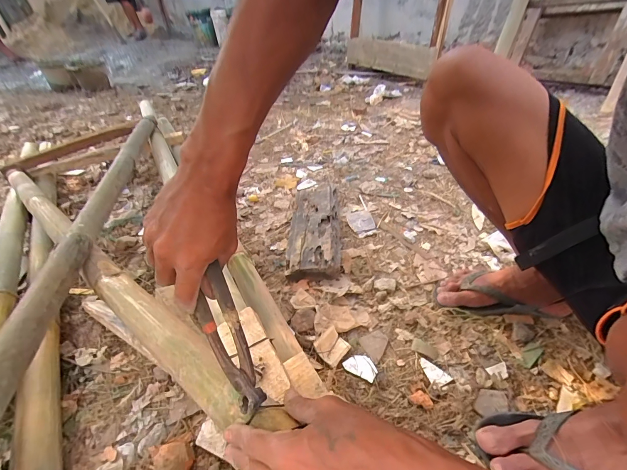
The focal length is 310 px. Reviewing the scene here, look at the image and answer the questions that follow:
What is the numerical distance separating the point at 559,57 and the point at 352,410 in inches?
92.26

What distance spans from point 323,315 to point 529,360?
0.37 m

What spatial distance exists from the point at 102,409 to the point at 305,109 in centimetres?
155.7

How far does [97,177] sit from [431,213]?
4.232 feet

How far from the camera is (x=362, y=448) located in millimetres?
234

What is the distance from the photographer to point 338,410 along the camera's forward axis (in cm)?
26.5

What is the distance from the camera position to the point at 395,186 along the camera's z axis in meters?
1.07

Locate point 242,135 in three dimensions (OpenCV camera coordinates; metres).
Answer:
(-0.070, -0.097, 0.299)

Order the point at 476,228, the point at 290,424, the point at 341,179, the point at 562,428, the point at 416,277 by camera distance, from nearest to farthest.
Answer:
1. the point at 290,424
2. the point at 562,428
3. the point at 416,277
4. the point at 476,228
5. the point at 341,179

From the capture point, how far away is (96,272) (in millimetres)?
554

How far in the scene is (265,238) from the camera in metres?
0.87

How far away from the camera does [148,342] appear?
1.352 ft

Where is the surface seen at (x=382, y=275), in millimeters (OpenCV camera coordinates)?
(165, 97, 728)

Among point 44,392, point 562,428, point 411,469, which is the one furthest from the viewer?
point 44,392

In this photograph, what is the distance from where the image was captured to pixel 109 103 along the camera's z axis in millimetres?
2163

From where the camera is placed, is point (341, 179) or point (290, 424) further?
point (341, 179)

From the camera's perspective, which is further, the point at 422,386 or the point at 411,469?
the point at 422,386

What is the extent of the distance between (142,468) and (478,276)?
675mm

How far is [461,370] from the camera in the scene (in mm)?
528

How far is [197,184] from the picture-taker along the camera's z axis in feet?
1.00

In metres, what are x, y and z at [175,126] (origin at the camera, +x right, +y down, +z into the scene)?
(-0.761, -0.600, 1.694)

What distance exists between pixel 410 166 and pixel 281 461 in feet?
3.62

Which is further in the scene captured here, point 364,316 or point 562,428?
point 364,316
